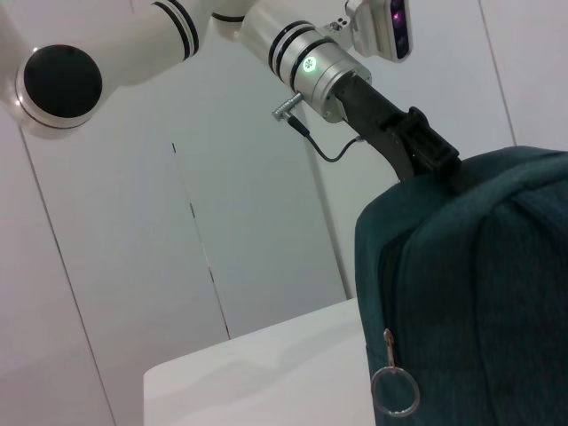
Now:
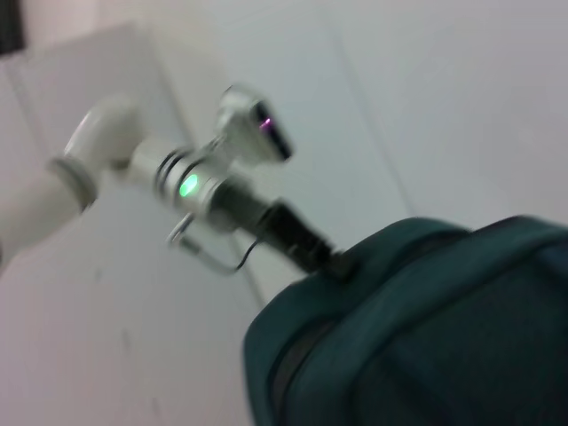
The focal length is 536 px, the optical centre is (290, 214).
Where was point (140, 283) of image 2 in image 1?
[210, 156]
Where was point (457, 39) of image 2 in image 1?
out of view
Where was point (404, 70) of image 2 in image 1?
out of view
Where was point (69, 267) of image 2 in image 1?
[146, 128]
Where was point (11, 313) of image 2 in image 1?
[88, 161]
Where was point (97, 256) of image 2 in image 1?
[172, 122]
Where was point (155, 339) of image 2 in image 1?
[216, 212]
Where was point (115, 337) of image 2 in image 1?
[180, 203]
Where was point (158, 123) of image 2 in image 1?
out of view
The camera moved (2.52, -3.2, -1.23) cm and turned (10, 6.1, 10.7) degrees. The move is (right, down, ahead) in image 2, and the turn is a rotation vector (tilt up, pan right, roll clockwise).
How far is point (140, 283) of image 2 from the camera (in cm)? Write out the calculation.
In image 1: (210, 156)
Lens distortion: small
With the camera's turn undone = (210, 156) rotated by (-10, -6.1, -10.7) degrees = (150, 271)
Shift in y = 271 - 283 = -12 px
Pixels from centre = 271 - 214 = 57 px
Depth = (focal length * move down - pixels from centre * move ahead) / shift = (536 * (-3.2) - 57 * (-1.23)) / (-12) = (-1715.2 - (-70.11)) / (-12) = -1645.09 / (-12) = 137.1 cm
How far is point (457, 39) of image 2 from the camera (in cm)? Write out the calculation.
In image 1: out of view, so can't triangulate
Depth by eye: about 60.1 cm
